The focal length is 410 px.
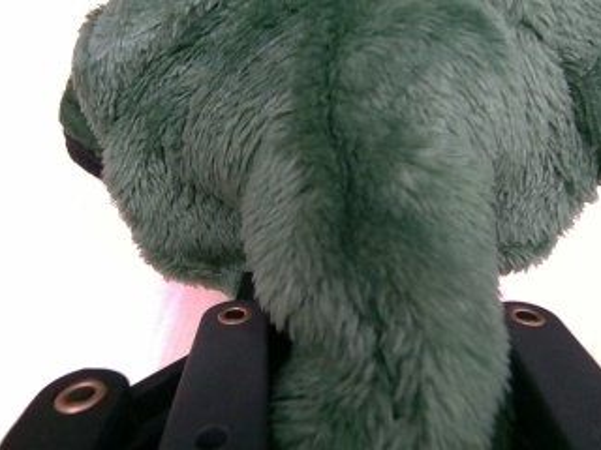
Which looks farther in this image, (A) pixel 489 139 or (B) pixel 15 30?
(B) pixel 15 30

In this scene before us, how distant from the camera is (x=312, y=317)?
2.70 inches

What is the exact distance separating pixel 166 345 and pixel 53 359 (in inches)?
1.85

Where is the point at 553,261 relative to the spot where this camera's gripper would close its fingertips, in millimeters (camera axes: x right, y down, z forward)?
(115, 11, 90)

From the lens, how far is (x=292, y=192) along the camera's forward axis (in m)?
0.074

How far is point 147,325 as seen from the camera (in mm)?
185

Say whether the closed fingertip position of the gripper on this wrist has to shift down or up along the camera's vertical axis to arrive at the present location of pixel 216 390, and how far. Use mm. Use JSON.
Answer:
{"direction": "down", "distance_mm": 17}

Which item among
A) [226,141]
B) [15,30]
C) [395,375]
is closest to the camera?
[395,375]

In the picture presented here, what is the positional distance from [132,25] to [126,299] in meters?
0.134

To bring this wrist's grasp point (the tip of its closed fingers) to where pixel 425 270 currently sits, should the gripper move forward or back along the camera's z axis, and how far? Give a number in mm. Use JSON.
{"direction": "back", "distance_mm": 48}

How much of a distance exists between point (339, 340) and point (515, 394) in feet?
0.098

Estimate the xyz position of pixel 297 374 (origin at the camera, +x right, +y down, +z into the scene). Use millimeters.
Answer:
(0, 25, 68)

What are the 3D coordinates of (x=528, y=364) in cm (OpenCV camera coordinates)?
(3.6, 2.2, 6.3)

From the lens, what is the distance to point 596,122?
8.2 centimetres

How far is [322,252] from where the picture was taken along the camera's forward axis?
70 mm

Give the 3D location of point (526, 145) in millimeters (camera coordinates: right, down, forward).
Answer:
(46, -16, 81)

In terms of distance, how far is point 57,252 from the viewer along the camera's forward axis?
0.632 ft

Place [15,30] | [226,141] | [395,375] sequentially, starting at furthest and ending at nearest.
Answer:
[15,30], [226,141], [395,375]

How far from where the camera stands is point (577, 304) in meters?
0.197

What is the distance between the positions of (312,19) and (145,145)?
43 millimetres

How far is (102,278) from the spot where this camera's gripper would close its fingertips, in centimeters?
13.2

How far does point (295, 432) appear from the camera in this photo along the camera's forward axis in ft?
0.200

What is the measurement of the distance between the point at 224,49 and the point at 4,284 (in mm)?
169

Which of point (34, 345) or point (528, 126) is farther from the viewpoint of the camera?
point (34, 345)

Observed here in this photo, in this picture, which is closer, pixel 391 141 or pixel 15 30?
pixel 391 141

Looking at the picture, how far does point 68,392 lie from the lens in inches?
2.49

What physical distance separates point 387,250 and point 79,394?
5.3cm
